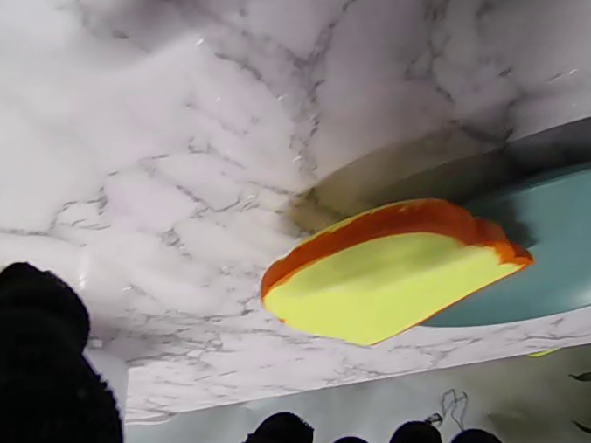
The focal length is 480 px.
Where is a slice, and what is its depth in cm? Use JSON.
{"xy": [383, 268], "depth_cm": 19.2}
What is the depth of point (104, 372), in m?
0.332
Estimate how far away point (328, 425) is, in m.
0.878
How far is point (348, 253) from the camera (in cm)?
18.1
